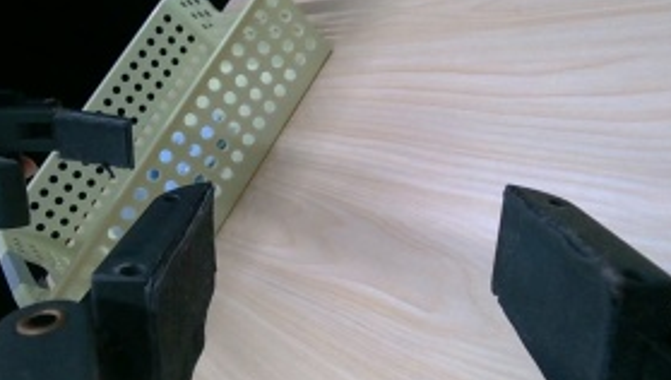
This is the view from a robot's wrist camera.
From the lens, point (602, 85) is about 250 mm away.
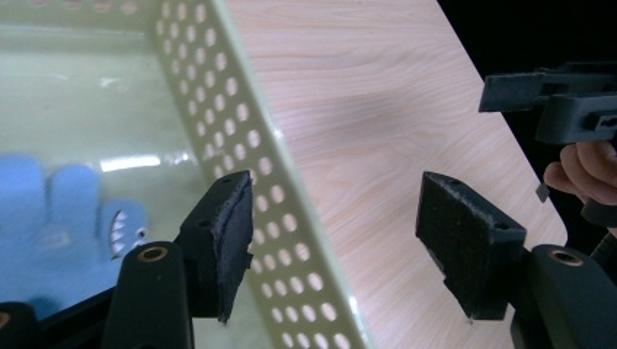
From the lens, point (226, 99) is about 170 mm away.
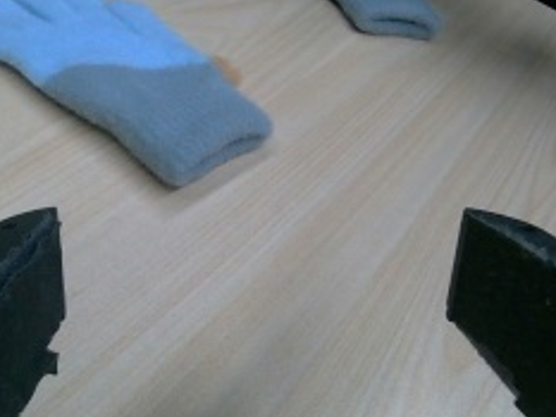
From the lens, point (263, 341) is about 158 mm away.
